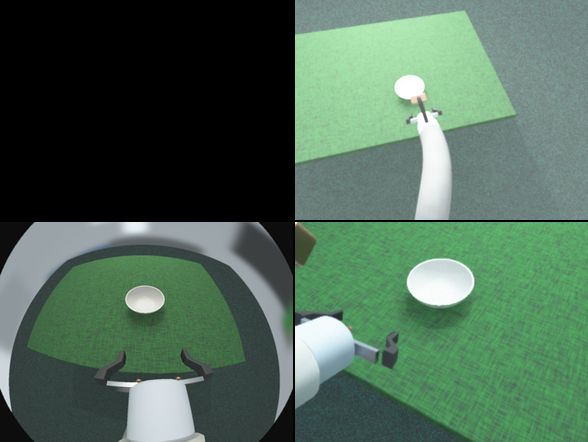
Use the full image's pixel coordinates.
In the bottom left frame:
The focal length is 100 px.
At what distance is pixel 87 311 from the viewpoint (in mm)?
347

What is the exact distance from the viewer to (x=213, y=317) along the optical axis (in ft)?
1.14

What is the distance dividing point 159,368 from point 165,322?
15.5 centimetres

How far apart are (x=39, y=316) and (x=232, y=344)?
1052mm

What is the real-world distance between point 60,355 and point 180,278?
26.26 inches

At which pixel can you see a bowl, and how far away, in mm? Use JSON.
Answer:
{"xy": [145, 299], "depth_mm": 368}

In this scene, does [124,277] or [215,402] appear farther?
[215,402]

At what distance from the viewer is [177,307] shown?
0.36 meters

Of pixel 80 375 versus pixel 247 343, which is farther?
pixel 247 343

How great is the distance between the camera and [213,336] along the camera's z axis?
0.31m

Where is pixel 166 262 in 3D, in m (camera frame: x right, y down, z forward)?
(0.139, -0.471, 0.541)

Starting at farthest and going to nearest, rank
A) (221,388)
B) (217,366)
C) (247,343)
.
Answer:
(247,343), (221,388), (217,366)

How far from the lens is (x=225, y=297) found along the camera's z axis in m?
1.65

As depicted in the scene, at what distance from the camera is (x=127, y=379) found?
3.194 feet

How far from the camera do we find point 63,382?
0.87 metres

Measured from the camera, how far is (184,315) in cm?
34.4

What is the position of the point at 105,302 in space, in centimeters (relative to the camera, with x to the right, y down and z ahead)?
(-17.0, -12.2, 36.7)

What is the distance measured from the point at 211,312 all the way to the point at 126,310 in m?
0.36
